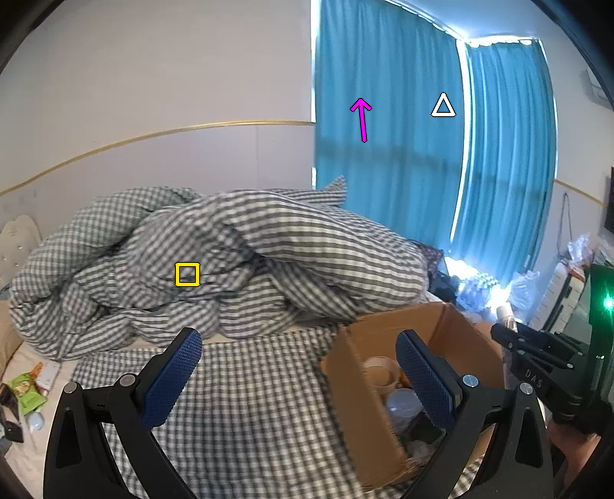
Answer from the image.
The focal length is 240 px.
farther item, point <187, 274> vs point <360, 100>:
point <360, 100>
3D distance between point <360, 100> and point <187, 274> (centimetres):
149.1
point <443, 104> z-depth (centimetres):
138.8
